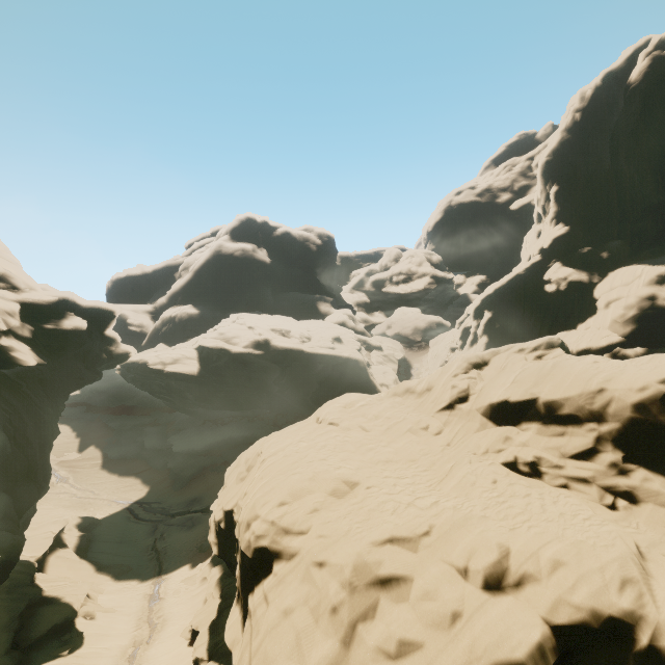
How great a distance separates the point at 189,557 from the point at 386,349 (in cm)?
4601

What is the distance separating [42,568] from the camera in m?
25.6

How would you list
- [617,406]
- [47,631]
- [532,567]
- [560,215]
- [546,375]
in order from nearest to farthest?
[532,567] < [617,406] < [546,375] < [47,631] < [560,215]

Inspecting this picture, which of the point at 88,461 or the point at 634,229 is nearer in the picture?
the point at 634,229

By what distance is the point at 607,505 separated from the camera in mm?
11898

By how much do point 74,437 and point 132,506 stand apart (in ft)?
64.6

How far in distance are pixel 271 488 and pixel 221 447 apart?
35993 millimetres

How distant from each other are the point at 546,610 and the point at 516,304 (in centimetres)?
4179

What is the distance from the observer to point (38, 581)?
23.4 meters

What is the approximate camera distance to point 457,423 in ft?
58.1

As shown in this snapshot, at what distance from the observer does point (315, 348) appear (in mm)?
48344

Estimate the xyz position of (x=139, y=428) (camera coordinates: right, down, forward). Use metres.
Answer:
(-31.56, 15.74, 54.44)

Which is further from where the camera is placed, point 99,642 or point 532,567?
point 99,642

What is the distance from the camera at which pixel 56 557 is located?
2680 centimetres

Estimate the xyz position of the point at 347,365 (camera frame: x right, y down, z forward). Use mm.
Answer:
(2159, 4691, 47656)

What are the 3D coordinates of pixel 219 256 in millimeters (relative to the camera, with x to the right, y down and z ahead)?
(-26913, -18231, 79375)

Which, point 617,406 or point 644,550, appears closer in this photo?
point 644,550

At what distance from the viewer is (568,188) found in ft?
140

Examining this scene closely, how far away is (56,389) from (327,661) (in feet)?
88.9

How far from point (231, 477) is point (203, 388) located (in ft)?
83.7

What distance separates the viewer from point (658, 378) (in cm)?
1295

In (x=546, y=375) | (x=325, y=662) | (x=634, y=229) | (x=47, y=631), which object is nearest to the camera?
(x=325, y=662)

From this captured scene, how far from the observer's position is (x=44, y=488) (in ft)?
75.6
